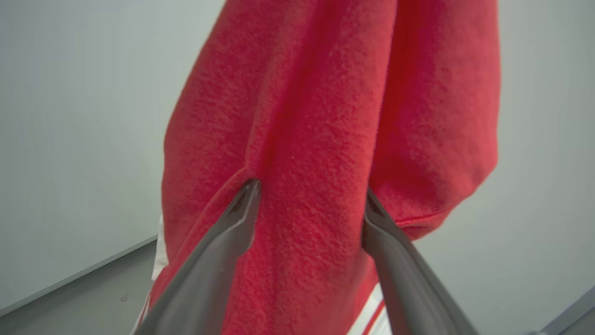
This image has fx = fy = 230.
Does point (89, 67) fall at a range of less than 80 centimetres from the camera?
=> yes
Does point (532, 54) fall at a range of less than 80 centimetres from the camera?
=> yes
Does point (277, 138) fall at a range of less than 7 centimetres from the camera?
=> no
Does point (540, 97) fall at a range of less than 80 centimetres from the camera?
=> yes
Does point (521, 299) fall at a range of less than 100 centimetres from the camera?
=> yes
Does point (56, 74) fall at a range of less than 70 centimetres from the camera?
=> yes
